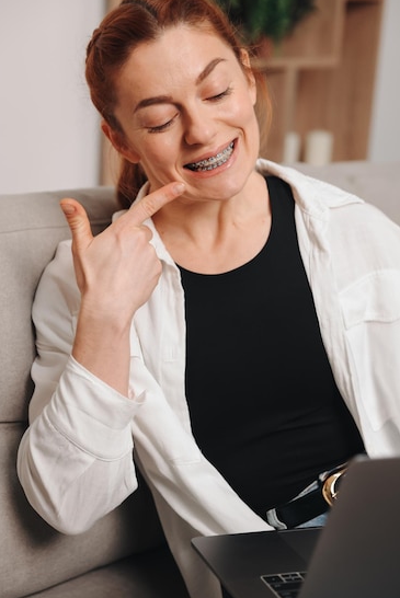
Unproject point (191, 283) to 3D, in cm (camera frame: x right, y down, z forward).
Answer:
(-1, -2, 141)

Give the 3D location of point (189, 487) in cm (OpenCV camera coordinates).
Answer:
(-2, 26, 133)

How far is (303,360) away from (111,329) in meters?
0.32

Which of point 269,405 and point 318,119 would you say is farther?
point 318,119

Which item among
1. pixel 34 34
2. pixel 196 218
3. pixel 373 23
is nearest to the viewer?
pixel 196 218

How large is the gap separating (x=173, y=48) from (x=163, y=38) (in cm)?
2

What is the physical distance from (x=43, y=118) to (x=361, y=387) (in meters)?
1.83

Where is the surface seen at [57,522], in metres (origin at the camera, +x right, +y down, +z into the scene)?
(-0.19, 0.30, 1.29)

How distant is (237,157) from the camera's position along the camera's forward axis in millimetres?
1387

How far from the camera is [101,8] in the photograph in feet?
9.86

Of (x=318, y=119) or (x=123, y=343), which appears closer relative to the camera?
(x=123, y=343)

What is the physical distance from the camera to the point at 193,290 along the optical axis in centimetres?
141

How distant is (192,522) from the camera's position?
135cm

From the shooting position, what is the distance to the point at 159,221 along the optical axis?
149 centimetres

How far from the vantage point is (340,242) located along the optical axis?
1472 millimetres

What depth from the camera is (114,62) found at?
1359 mm

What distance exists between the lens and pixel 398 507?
2.92ft

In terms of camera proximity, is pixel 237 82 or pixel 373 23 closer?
pixel 237 82

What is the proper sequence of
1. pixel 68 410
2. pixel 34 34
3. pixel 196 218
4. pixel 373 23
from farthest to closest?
pixel 373 23 → pixel 34 34 → pixel 196 218 → pixel 68 410

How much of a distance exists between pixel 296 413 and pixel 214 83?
0.49 metres

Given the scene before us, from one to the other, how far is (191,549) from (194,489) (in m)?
0.12

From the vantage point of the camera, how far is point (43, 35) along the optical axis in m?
2.88

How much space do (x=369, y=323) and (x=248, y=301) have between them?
0.64ft
